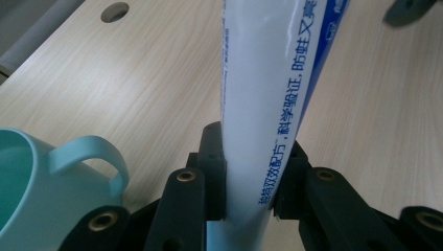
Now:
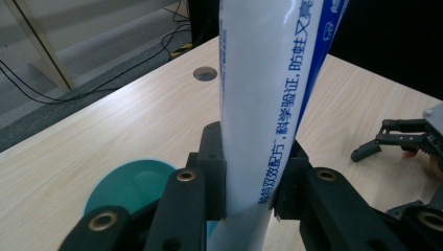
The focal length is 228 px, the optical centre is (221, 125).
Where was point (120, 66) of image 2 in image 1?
hidden
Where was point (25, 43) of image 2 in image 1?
out of view
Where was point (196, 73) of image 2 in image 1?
[106, 16]
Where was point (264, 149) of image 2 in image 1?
moved
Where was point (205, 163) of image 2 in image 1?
on the gripper
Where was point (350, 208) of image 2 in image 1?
on the gripper
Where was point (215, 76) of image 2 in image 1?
[126, 13]
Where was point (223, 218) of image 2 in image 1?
on the gripper
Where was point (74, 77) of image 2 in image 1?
hidden
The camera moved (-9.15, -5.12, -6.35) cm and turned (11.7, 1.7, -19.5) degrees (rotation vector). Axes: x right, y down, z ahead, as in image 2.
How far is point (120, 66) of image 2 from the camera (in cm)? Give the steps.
In image 1: hidden, so can't triangulate
Depth by eye ≈ 149.1 cm
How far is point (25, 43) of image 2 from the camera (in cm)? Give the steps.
In image 1: out of view, so can't triangulate
Depth by eye ≈ 105.0 cm
